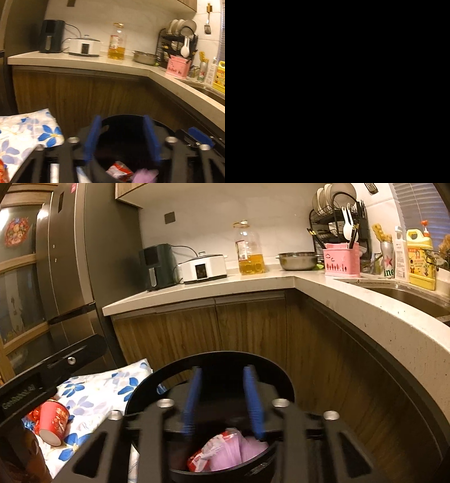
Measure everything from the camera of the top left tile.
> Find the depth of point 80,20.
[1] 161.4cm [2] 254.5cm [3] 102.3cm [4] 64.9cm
[3]
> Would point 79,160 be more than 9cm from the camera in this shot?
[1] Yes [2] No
[2]
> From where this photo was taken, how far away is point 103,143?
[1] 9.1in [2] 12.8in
[2]
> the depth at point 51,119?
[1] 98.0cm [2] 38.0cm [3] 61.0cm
[2]
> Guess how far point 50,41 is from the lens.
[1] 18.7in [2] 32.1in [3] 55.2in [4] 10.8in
[2]
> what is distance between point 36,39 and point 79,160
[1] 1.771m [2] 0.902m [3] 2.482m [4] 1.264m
[4]
